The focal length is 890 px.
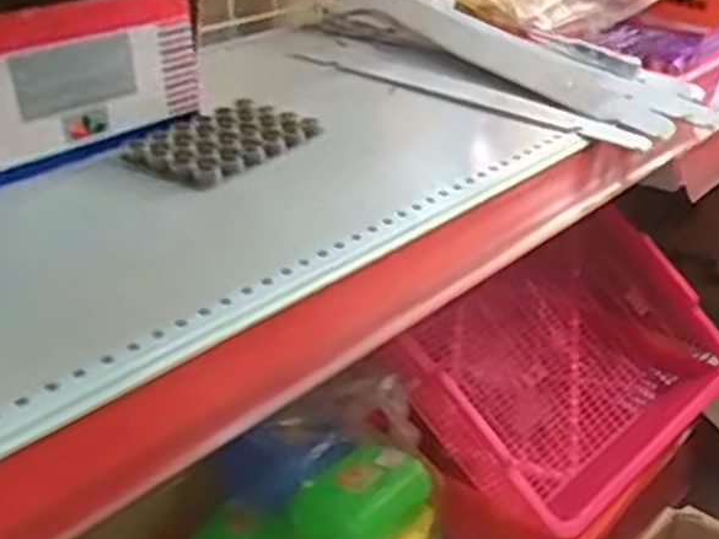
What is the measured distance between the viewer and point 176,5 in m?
0.596

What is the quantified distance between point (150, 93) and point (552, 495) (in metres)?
0.443

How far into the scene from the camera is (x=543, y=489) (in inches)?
29.18

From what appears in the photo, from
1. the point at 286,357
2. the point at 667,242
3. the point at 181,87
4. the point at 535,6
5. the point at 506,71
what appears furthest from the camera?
the point at 667,242

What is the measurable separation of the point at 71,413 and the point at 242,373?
0.249 feet

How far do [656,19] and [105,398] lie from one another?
66.1 cm

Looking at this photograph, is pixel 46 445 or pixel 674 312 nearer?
pixel 46 445

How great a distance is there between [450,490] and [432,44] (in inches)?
14.64

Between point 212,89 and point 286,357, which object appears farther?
point 212,89

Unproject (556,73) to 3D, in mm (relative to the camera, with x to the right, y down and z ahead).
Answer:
(154, -154, 689)

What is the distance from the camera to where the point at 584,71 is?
2.229 feet

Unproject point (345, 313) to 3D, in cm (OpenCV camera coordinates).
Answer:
(-0.6, 2.3, 45.7)

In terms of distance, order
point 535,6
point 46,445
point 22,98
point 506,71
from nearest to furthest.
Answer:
point 46,445, point 22,98, point 506,71, point 535,6

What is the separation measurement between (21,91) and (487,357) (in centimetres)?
42.4

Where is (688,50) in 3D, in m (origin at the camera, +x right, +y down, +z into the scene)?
(0.287, -0.193, 0.754)

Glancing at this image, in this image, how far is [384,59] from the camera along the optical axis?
2.485 ft

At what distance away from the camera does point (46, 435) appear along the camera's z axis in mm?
369

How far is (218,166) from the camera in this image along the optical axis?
559mm

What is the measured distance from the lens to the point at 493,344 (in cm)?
80.6

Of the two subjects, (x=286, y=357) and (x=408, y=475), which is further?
(x=408, y=475)

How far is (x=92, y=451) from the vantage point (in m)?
0.377

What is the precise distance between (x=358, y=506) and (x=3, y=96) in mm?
324

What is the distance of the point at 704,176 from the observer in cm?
76.7
